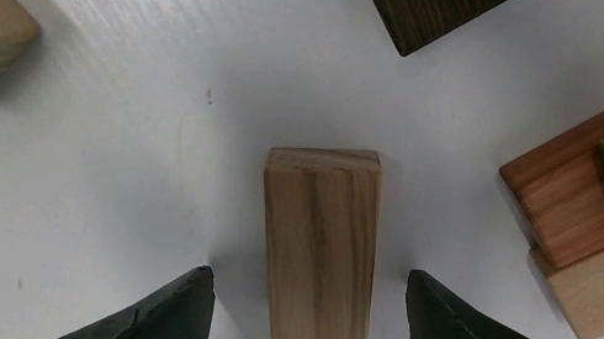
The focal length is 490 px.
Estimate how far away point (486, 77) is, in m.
0.12
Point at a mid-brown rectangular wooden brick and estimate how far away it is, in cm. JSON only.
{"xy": [557, 184], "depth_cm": 11.9}
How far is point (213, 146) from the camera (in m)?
0.13
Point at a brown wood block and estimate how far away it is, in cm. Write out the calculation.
Location: (322, 191)
Opposite edges: (267, 245), (375, 248)
Apparent size = sqrt((375 - 267)**2 + (248 - 245)**2) = 108 px
Real size ~ 2.9 cm
Depth = focal length * real size / apparent size = 490 * 2.9 / 108 = 13.2 cm
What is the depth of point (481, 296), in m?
0.16
